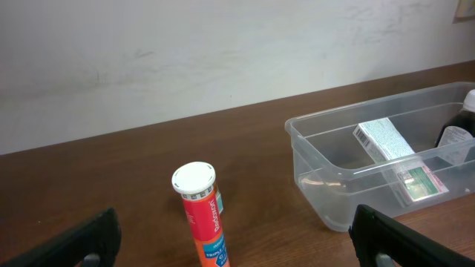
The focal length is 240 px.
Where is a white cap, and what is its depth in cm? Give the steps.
Position in the image: (194, 177)
Opposite edges: (173, 184), (214, 171)
Apparent span = √((214 − 173)² + (184 − 171)²) = 43 px
Real span ≈ 3.2 cm
Depth = focal length × real span / apparent span = 240 × 3.2 / 43 = 17.9 cm
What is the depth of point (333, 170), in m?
0.24
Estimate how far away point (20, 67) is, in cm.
49.5
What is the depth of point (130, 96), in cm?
57.2
